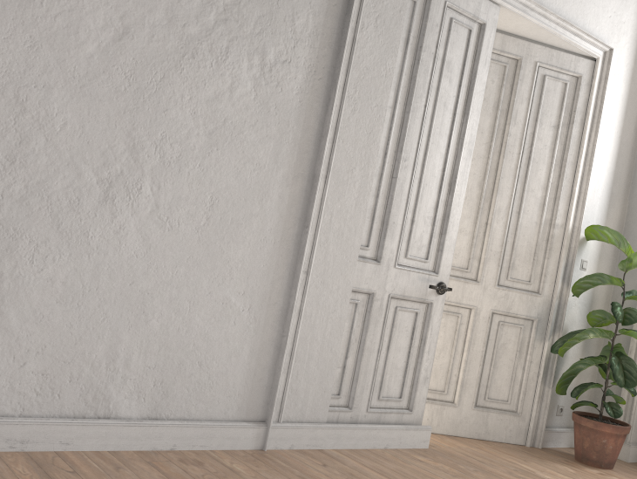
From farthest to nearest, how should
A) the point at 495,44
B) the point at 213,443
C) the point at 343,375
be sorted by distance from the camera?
the point at 495,44 → the point at 343,375 → the point at 213,443

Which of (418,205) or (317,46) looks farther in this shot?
(418,205)

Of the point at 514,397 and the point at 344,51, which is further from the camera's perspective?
the point at 514,397

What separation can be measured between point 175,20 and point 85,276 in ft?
4.00

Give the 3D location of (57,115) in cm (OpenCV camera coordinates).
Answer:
(-109, -52, 327)

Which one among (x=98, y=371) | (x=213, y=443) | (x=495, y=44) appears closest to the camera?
(x=98, y=371)

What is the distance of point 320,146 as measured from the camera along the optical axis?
161 inches

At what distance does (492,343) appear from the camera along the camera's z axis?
17.6ft

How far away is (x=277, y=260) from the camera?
401 cm

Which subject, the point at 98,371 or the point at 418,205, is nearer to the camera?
the point at 98,371

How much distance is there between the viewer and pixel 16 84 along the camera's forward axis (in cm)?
316

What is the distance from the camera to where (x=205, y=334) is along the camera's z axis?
3.80 meters

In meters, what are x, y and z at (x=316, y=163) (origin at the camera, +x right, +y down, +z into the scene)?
(-0.01, -0.40, 4.09)

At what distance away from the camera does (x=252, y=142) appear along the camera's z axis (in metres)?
3.85

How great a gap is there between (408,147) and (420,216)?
17.3 inches

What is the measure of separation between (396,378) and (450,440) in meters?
0.81

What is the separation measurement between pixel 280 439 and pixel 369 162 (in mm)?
1572

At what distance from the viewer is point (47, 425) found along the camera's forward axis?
132 inches

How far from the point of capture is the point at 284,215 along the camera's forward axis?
4006mm

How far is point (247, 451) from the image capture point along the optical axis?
3.95 meters

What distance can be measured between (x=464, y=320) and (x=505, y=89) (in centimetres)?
164

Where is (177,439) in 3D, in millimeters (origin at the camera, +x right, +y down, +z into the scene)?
(-672, 951, 3735)

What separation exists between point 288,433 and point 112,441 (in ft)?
3.18
